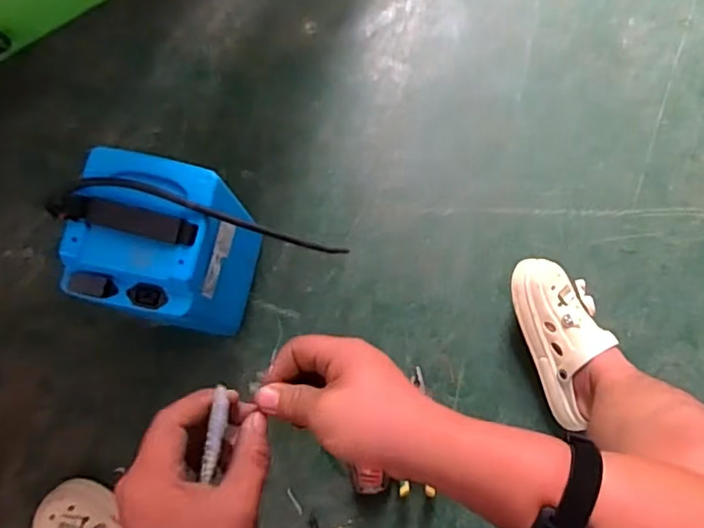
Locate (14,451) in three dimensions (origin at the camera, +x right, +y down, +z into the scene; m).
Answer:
(-0.498, 0.285, 0.958)

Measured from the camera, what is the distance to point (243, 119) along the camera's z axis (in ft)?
3.400

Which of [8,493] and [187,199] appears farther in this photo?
[8,493]

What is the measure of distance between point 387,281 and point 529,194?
292 millimetres

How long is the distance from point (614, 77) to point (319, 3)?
0.535 metres

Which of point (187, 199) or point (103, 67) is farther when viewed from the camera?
point (103, 67)

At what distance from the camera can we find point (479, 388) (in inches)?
36.11

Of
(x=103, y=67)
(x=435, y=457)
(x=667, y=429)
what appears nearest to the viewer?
(x=435, y=457)

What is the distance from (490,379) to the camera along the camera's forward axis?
91.9 centimetres

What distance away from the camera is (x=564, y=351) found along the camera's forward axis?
0.834m

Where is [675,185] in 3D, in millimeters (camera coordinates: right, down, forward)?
(571, -141, 992)

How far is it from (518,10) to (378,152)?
373 mm

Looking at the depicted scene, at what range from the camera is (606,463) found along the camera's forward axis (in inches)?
13.52

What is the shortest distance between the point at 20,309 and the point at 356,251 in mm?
519

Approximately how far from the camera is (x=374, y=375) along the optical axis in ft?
1.222

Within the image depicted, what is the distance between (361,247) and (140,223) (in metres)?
0.359

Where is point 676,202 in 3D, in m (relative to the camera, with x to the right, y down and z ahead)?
(0.569, -0.109, 0.985)

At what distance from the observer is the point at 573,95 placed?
3.402 feet

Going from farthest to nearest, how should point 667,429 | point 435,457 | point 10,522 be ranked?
point 10,522, point 667,429, point 435,457

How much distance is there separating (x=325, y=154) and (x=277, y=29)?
0.231m

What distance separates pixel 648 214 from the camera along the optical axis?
0.967m

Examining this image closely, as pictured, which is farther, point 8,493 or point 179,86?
point 179,86

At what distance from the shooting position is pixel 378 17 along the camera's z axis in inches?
42.39
